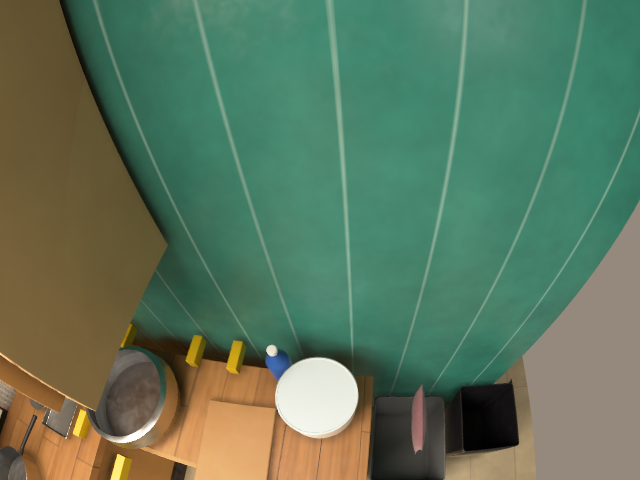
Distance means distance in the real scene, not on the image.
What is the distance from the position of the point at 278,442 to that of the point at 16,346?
2.876 feet

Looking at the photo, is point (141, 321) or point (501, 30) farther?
point (141, 321)

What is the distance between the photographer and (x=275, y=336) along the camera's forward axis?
45.35 inches

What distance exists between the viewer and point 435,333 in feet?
3.32

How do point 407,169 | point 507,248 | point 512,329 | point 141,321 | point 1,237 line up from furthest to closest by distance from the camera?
point 141,321
point 512,329
point 507,248
point 407,169
point 1,237

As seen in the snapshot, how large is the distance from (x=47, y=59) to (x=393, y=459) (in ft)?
7.14

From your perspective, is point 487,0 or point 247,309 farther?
point 247,309

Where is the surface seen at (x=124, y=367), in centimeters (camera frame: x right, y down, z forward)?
(-85.0, 55.4, 115.5)

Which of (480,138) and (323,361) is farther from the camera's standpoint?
(323,361)

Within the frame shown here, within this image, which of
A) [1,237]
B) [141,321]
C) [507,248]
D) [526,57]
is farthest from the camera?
[141,321]

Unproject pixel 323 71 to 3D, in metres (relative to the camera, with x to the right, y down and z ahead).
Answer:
(0.005, -0.261, 0.456)

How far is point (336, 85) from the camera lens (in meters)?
0.47

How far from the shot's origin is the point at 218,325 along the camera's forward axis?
1.15 meters

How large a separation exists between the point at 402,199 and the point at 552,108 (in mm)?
342

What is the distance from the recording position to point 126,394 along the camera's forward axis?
1.08 m

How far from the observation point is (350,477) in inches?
33.23

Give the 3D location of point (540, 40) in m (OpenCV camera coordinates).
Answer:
(0.339, -0.307, 0.349)

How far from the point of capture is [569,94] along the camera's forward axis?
39.8cm

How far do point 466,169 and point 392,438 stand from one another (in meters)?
1.71

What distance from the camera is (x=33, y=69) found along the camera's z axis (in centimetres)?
32.6

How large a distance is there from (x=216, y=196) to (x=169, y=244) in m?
0.26

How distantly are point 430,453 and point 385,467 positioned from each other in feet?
0.89

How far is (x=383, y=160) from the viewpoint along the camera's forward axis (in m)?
0.56
